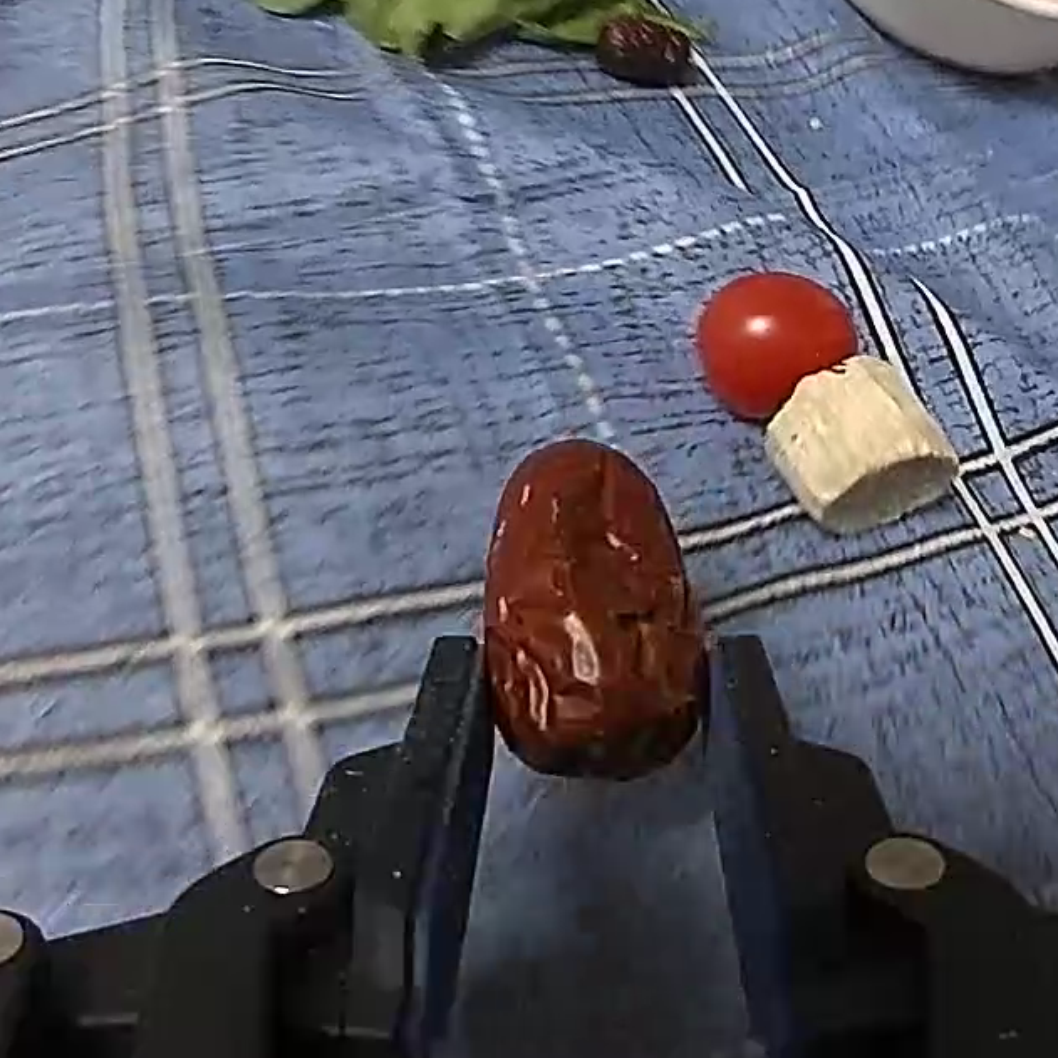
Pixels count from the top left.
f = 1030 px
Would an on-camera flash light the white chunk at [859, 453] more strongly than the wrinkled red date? no
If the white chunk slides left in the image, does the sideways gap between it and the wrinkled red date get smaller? yes
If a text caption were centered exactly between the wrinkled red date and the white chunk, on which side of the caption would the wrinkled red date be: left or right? left
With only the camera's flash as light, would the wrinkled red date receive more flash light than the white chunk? yes
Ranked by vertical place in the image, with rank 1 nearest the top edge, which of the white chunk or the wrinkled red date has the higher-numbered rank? the wrinkled red date
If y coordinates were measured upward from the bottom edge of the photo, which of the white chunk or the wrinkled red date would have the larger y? the white chunk
